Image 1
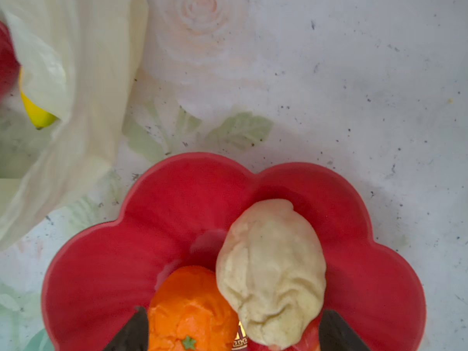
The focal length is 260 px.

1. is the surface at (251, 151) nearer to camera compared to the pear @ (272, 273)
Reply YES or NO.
NO
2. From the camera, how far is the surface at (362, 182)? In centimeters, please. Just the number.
21.7
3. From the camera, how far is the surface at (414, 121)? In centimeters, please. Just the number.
21.5
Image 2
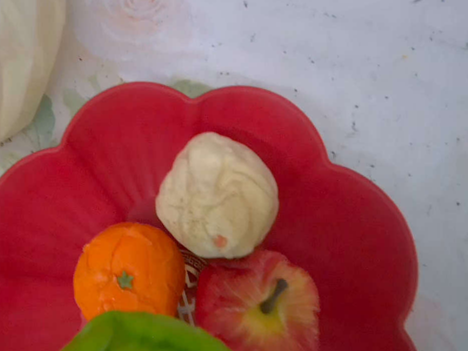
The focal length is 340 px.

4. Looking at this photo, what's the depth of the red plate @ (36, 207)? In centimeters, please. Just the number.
19.3
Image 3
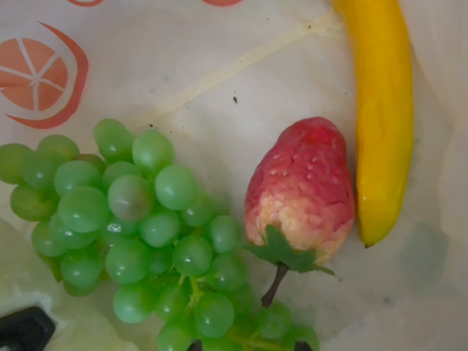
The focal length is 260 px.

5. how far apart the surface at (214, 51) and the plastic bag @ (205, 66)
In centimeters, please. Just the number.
1.0
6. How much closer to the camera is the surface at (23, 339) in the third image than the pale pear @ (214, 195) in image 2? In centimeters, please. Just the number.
6.2
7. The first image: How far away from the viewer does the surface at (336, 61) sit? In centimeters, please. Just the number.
20.8
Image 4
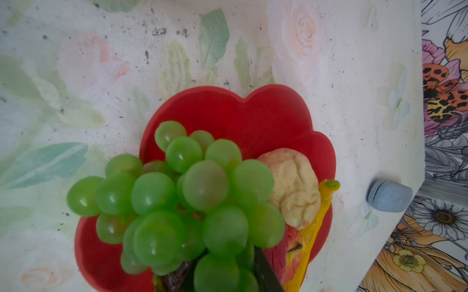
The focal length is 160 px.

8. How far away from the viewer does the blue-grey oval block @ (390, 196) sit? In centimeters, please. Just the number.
33.5
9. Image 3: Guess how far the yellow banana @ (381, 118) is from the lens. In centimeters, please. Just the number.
12.5
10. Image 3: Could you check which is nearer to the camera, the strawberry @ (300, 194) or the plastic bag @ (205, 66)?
strawberry
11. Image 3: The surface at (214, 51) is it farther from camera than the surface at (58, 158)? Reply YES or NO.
YES
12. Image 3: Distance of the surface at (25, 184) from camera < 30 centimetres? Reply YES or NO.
YES
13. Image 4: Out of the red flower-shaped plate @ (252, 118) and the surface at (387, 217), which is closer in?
red flower-shaped plate @ (252, 118)
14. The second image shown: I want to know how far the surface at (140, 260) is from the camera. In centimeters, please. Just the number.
18.0
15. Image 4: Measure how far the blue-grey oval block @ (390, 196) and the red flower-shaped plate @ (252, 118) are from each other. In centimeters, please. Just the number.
37.3
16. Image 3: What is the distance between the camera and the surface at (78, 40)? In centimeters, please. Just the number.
20.3
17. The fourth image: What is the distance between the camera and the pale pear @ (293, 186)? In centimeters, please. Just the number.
14.7
